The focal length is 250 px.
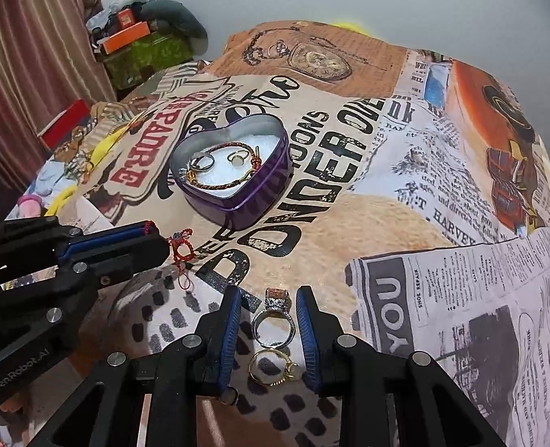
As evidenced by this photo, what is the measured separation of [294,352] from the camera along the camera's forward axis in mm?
109

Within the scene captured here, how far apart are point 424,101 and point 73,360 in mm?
498

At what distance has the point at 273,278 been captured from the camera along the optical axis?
5.24 inches

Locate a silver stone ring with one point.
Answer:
[275,323]

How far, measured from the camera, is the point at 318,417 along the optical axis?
0.087 metres

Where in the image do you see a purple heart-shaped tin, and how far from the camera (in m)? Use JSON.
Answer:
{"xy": [257, 204], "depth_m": 0.179}

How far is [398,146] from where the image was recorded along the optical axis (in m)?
0.221

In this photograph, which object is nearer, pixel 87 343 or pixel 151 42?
pixel 87 343

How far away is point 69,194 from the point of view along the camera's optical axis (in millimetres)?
491

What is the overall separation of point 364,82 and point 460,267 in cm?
40.3

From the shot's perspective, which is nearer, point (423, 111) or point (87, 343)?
point (87, 343)

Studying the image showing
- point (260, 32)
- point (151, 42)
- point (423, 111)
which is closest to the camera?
point (423, 111)

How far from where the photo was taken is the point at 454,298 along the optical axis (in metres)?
0.132

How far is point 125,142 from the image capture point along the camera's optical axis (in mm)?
272

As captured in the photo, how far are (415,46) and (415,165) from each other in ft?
3.905

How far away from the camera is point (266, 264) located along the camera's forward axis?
13.8cm

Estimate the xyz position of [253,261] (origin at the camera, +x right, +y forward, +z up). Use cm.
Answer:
(-1.2, 14.0, -2.2)

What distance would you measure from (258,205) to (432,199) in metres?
0.133

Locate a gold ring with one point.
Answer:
(273, 368)

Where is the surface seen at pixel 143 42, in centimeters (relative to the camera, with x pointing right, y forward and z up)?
(-74.5, 101.0, 106.2)
